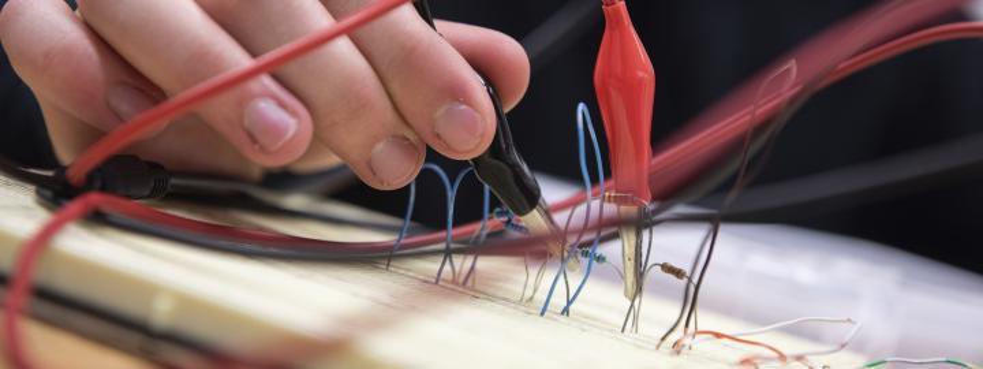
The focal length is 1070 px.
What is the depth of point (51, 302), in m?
0.167
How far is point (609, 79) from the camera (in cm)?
21.5
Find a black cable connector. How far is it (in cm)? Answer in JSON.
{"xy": [507, 166], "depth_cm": 21.9}
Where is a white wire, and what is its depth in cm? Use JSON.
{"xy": [800, 321], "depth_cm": 24.9}
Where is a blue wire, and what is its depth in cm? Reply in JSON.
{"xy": [586, 179], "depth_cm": 22.9}
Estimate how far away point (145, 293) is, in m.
0.163
